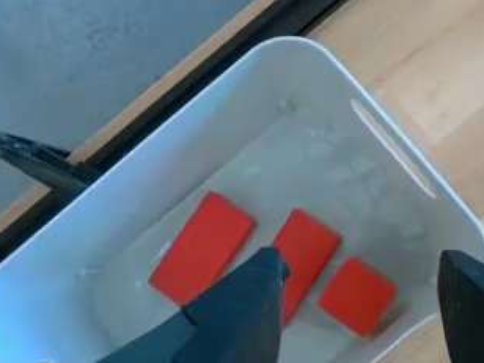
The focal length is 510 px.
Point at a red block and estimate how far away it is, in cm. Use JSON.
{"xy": [214, 233], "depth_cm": 27.5}
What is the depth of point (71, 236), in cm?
23.6
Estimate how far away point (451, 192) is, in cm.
21.0
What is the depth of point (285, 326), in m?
0.28
